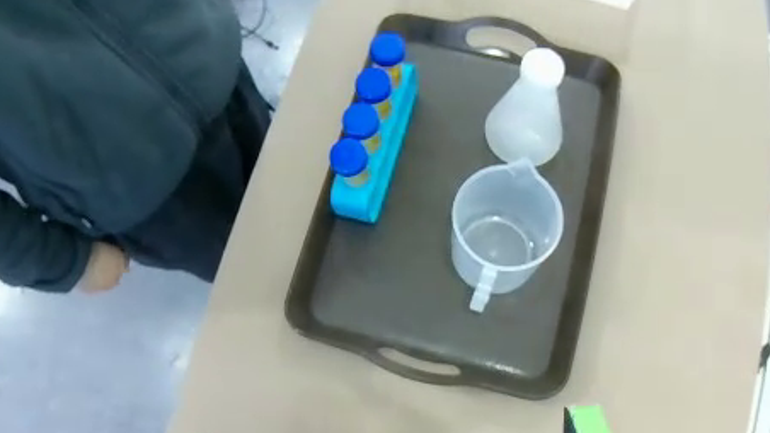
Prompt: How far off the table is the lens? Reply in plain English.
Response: The camera is at 24.4 inches.

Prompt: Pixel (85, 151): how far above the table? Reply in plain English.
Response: Its height is 5.3 inches.

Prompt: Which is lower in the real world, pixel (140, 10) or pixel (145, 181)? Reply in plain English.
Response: It's pixel (145, 181).

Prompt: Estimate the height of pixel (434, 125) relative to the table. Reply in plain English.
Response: Its height is 0.0 inches.

